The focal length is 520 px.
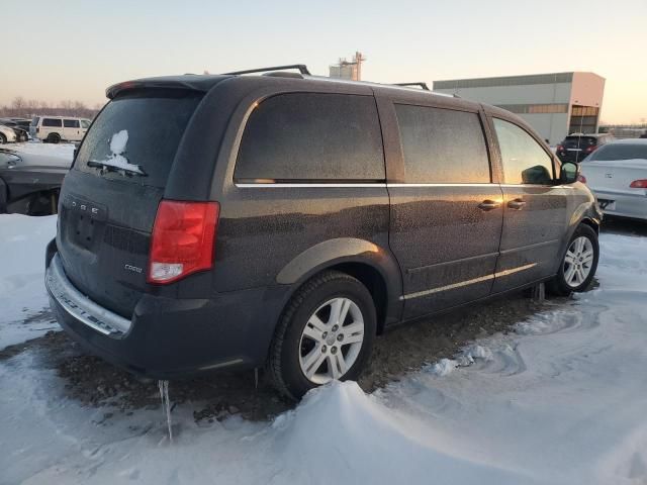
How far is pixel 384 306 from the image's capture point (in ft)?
10.4

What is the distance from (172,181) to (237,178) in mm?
292

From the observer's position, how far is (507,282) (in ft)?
13.3

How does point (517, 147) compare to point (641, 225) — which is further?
point (641, 225)

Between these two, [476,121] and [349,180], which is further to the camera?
[476,121]

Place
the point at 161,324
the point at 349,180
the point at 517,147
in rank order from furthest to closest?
1. the point at 517,147
2. the point at 349,180
3. the point at 161,324

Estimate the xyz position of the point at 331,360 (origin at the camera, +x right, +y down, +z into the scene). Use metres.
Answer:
(0.04, 0.67, 2.93)

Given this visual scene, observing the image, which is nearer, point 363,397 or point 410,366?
point 363,397

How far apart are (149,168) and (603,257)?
5.81 meters

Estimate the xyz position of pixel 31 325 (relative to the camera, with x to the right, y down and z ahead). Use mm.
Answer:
(-2187, 625, 3877)

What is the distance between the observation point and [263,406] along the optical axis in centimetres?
287

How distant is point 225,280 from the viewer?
2.39 meters

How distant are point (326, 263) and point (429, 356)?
1.33 m

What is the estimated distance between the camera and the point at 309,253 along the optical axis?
265 cm

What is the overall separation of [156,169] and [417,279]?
1718 mm

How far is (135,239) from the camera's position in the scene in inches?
94.2

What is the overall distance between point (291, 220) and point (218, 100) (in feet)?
2.21

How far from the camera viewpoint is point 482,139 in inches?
148

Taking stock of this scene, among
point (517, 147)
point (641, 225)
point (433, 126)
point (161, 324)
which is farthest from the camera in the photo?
point (641, 225)

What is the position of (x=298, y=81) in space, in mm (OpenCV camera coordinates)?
(-132, -862, 2764)

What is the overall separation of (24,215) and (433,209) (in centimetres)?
572

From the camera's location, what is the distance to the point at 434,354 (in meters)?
3.64

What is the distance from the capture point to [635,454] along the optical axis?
228 centimetres
